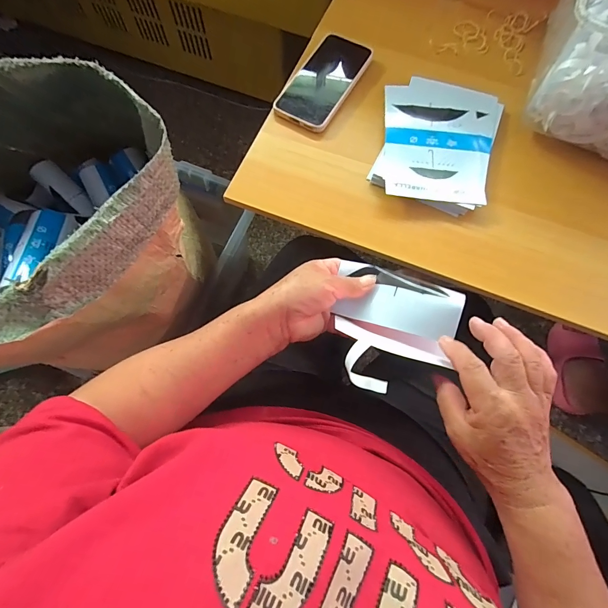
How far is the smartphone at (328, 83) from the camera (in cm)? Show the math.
Edge pixels: (351, 41), (295, 122)
Real span parallel to the image plane ~ 13.4 cm
Span in the image = sqrt((351 - 295)**2 + (122 - 41)**2) = 98 px
Focal length ~ 340 px
Distance = focal length * real span / span in the image = 340 * 13.4 / 98 = 46.5 cm
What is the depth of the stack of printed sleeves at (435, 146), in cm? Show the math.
Edge pixels: (448, 83), (424, 203)
Real span parallel to the image plane ~ 15.5 cm
Span in the image = sqrt((448 - 424)**2 + (203 - 83)**2) = 122 px
Distance = focal length * real span / span in the image = 340 * 15.5 / 122 = 43.2 cm
